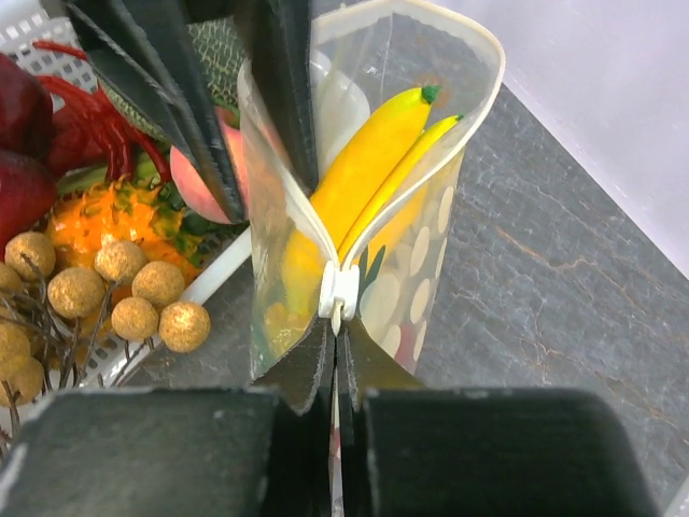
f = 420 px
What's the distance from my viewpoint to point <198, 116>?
0.118 m
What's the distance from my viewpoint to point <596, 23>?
0.447 m
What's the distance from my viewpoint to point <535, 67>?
0.519 m
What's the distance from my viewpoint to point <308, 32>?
0.127 m
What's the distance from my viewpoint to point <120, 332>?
0.220 m
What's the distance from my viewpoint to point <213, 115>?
0.121 m
